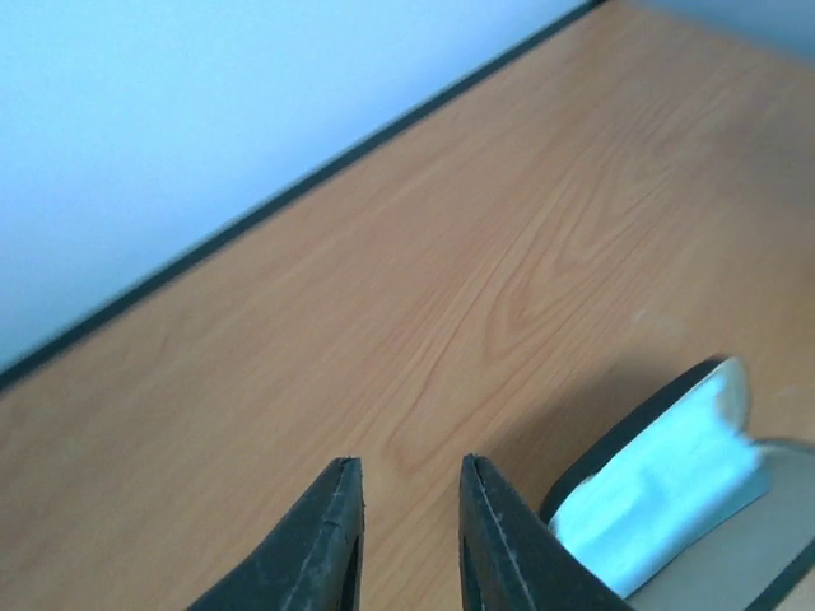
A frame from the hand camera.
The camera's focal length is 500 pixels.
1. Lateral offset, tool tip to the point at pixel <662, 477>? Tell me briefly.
Approximately 13.7 centimetres to the right.
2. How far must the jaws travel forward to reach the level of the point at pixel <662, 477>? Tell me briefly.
Roughly 13.4 centimetres ahead of the tips.
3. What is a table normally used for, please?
Holding things on its flat top
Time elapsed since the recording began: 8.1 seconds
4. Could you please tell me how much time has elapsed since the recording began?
8.1 seconds have elapsed since the recording began.
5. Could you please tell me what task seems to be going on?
Possibly handling an open container and its contents
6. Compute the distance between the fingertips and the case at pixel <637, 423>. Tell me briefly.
It measures 19.4 centimetres.
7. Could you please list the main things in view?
Wooden table, open case, light-blue cloth-like item, gripper fingers
